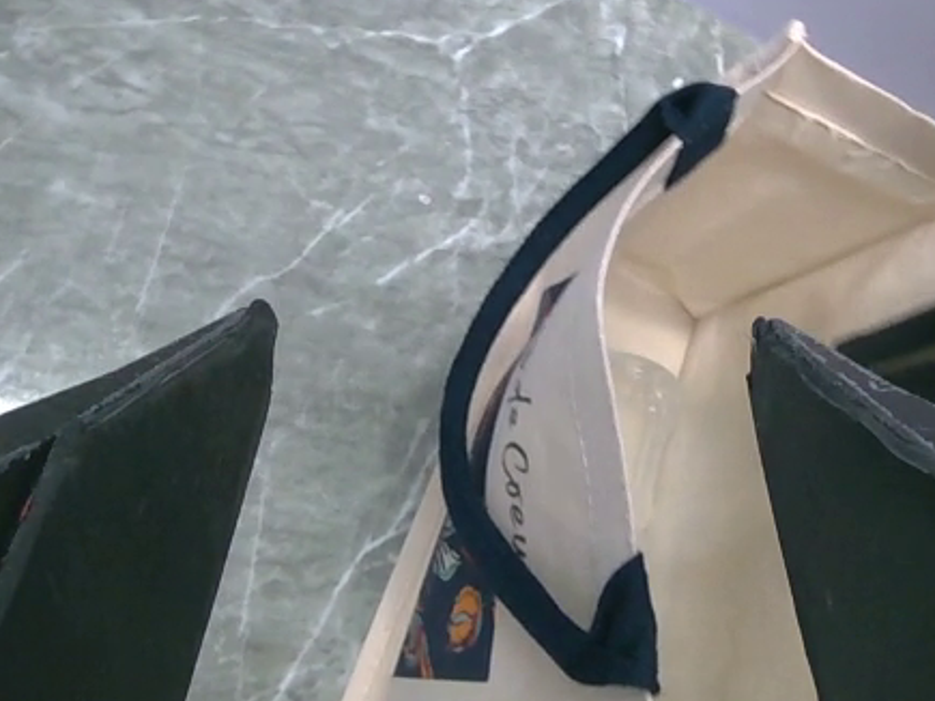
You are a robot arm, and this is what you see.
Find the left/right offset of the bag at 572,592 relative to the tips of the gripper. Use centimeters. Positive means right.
1.5
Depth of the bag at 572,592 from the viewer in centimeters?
25.3
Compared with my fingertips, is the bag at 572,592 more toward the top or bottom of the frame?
bottom
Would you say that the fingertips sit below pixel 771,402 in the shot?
no
